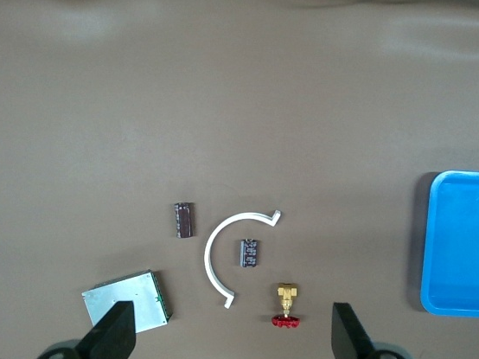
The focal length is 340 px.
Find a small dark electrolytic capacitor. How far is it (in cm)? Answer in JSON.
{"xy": [183, 209], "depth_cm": 59.3}
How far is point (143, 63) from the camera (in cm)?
60.1
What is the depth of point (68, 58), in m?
0.60
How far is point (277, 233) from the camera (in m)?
0.62
